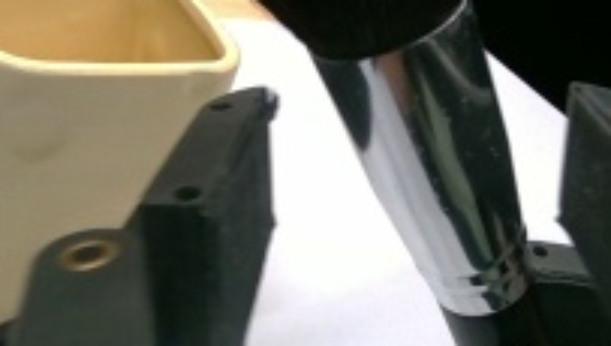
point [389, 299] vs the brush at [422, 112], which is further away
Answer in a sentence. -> Between point [389, 299] and the brush at [422, 112], the object deeper in the scene is point [389, 299].
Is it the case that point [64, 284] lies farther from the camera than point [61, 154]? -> no
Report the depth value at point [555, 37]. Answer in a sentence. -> Point [555, 37] is at a depth of 136.3 cm.
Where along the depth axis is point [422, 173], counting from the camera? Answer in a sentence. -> The distance between the lens and point [422, 173] is 8.6 cm.
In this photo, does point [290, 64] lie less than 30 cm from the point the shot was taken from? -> no
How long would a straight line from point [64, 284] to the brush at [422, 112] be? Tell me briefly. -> Straight-line distance, point [64, 284] to the brush at [422, 112]: 4.4 cm.
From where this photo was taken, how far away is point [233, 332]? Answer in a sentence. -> In this image, the depth of point [233, 332] is roughly 8.2 cm.
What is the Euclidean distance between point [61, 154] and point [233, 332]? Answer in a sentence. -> distance from point [61, 154] to point [233, 332] is roughly 12.8 cm
